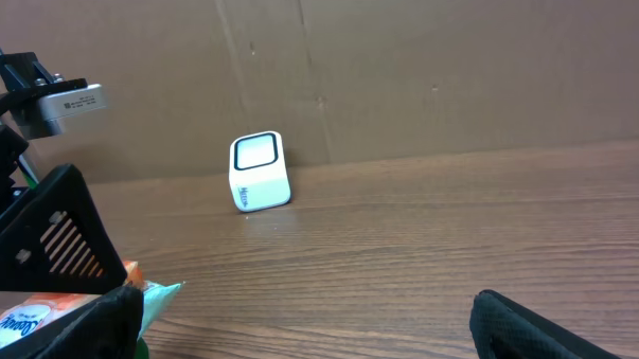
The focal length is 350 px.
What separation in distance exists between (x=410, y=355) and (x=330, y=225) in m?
0.21

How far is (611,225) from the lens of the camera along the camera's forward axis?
0.37 meters

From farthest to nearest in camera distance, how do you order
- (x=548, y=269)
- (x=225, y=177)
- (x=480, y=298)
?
1. (x=225, y=177)
2. (x=548, y=269)
3. (x=480, y=298)

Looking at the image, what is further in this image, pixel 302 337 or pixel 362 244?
pixel 362 244

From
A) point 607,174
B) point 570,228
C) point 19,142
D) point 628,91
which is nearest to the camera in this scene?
point 19,142

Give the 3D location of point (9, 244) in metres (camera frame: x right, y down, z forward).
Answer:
(-0.134, 0.028, 0.142)

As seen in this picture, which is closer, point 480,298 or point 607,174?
point 480,298

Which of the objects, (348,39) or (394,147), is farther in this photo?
(394,147)

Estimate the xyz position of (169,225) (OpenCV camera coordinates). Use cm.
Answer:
(-24.5, 7.4, 55.1)

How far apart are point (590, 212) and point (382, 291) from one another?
259mm

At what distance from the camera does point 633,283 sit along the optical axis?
299mm

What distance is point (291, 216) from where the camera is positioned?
506mm

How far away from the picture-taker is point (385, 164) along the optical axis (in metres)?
0.61

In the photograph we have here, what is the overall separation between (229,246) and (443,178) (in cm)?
32.7

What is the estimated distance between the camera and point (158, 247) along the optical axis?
1.625 ft

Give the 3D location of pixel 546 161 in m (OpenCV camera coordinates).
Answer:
(0.331, -0.026, 0.509)

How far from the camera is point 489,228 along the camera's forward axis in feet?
1.31

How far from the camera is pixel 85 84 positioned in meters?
0.21

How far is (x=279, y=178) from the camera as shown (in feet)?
1.71

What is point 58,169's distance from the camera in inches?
6.54

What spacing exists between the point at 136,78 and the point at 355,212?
1.725 ft

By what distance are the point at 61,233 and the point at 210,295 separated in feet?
0.77

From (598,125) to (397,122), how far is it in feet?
0.96
